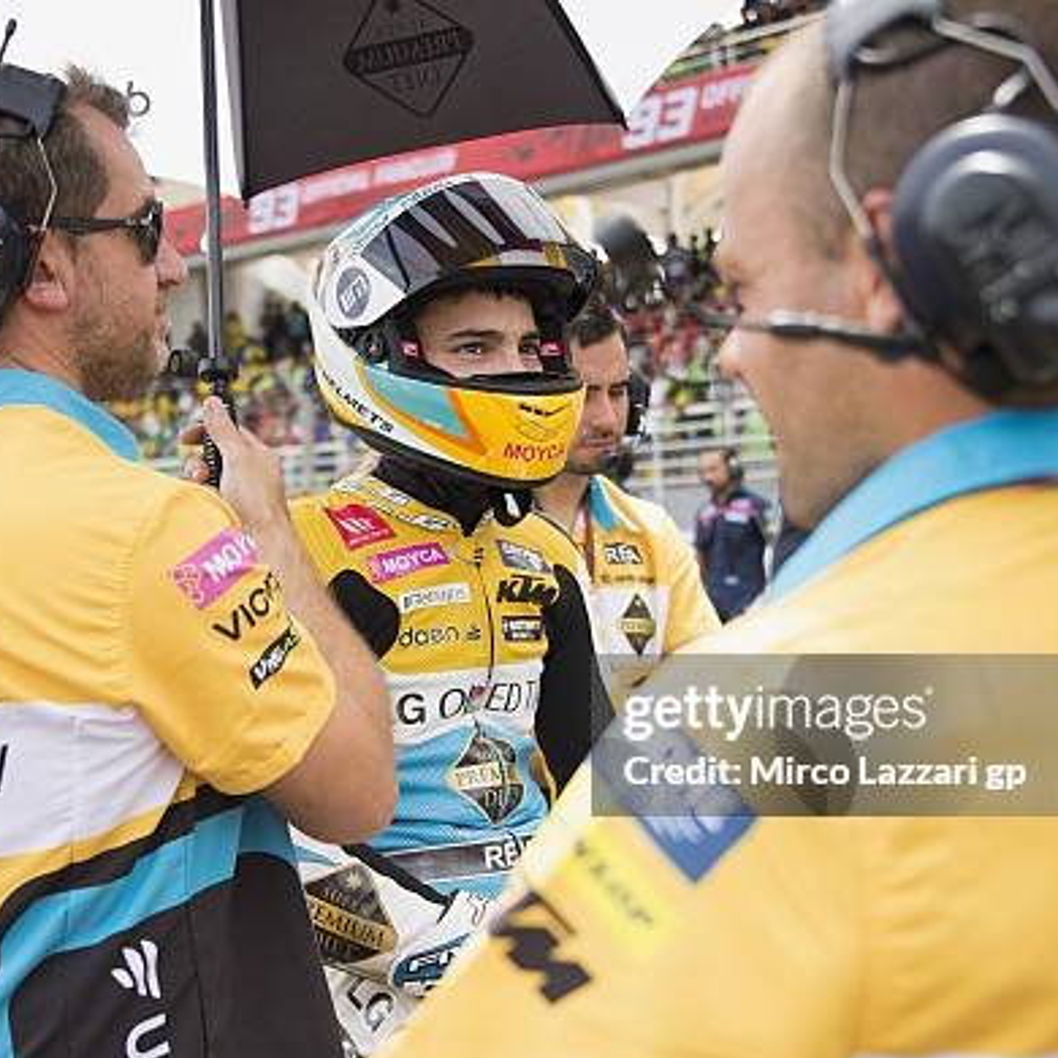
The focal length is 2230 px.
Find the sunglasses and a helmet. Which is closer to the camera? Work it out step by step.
Sunglasses: at (134, 226), depth ≈ 161.2 cm
Helmet: at (394, 356), depth ≈ 192.4 cm
Compare the depths: 161.2 < 192.4
Answer: sunglasses
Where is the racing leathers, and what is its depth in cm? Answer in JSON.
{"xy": [451, 720], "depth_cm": 186.3}
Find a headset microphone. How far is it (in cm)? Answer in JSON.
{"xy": [817, 332], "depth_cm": 114.7}
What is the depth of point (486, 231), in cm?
190.8
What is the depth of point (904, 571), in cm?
110.2
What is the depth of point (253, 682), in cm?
145.7
